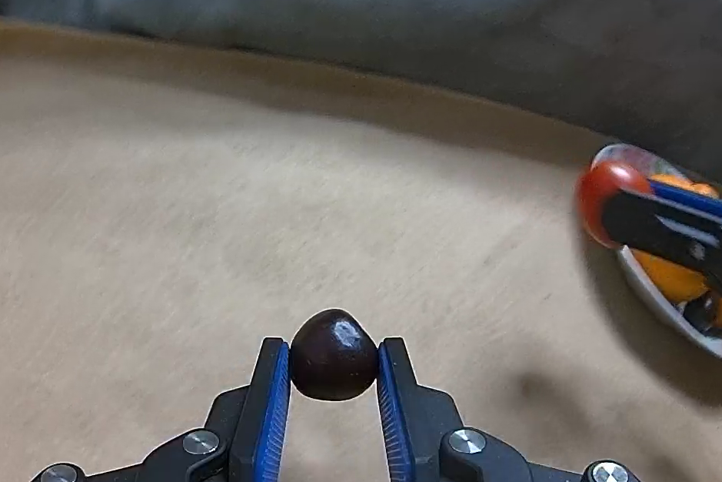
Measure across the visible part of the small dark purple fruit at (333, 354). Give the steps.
Actual span ≈ 2.4 cm
Edge pixels: (333, 309), (333, 400)
Span in the image = 400 - 309 = 91 px
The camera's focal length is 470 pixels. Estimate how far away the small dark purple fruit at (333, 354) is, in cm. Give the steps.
Depth = focal length · actual span / span in the image = 470 · 2.4 / 91 = 12.4 cm
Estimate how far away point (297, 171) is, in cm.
22.6
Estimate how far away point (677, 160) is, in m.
0.343
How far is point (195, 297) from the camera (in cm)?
17.0
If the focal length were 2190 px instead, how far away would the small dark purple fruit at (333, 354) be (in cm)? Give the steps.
Depth = focal length · actual span / span in the image = 2190 · 2.4 / 91 = 57.8 cm
